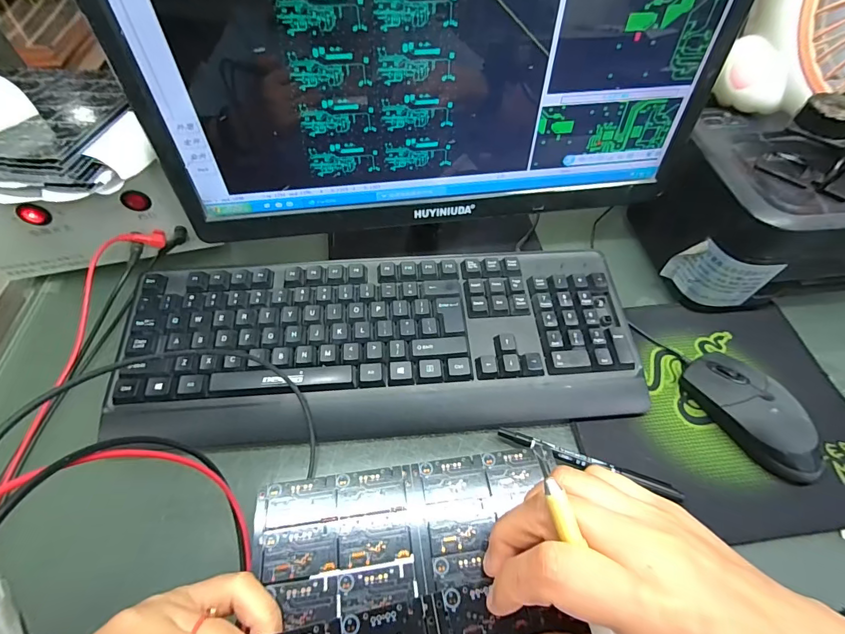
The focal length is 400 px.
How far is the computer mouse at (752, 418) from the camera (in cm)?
33.1
